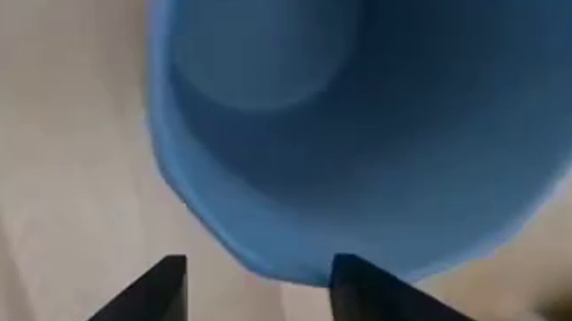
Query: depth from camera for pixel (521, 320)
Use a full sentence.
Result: The range from the camera to pixel (521, 320) is 0.272 metres.
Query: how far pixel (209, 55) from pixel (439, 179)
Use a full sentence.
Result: The real-world distance between pixel (209, 55) and pixel (439, 179) is approximately 0.084 metres.
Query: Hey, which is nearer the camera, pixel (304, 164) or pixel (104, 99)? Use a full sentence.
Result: In the depth comparison of pixel (304, 164) and pixel (104, 99), the closer one is pixel (304, 164).
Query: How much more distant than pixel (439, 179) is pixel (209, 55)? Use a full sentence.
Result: The front-to-back separation from pixel (439, 179) back to pixel (209, 55) is 0.046 metres.
